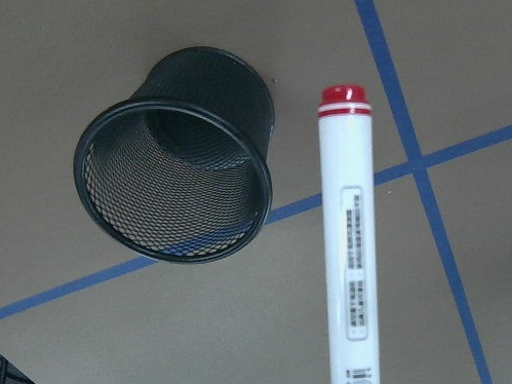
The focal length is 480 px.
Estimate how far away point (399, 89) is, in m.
0.306
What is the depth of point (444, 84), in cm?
30.4
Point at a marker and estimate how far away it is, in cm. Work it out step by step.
Position in the image: (346, 112)
Opposite edges: (327, 276), (376, 275)
Span in pixels = √((376 - 327)² + (276 - 275)²) = 49 px
Real span ≈ 1.3 cm
Depth = focal length · real span / span in pixels = 480 · 1.3 / 49 = 12.7 cm
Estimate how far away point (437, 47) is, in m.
0.291
